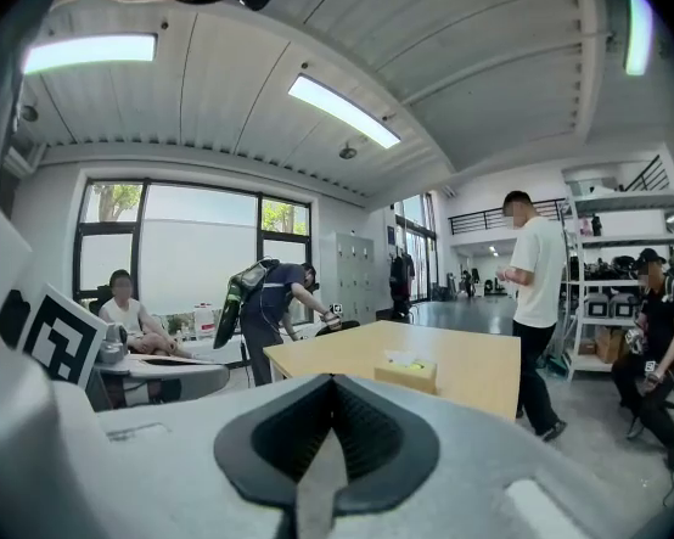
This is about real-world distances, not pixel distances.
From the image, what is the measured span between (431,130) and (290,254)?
8.457 ft

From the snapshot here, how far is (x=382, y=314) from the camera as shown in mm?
3717

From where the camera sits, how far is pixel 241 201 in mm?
2464

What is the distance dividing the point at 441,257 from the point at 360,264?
308.4 centimetres

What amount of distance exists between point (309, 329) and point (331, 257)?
47.94 inches

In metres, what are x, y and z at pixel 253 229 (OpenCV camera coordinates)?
(-1.231, -0.607, 2.571)

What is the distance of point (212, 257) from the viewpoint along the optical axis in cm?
219.9

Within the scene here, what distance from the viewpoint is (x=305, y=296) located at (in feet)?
3.876

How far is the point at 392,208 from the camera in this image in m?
4.342

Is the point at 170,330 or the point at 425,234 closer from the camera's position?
the point at 170,330

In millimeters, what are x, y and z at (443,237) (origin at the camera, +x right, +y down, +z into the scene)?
(2937, -902, 4689)

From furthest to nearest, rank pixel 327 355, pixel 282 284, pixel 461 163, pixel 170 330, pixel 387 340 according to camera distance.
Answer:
pixel 461 163, pixel 170 330, pixel 282 284, pixel 387 340, pixel 327 355

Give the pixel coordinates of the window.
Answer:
(108, 259)

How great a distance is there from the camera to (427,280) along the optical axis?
190.34 inches

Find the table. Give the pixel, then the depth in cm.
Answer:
[466,366], 55.1 cm

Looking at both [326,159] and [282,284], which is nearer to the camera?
[282,284]

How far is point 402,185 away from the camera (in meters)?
2.990

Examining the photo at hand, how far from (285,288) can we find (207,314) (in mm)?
1627

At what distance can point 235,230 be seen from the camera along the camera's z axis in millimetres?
2406
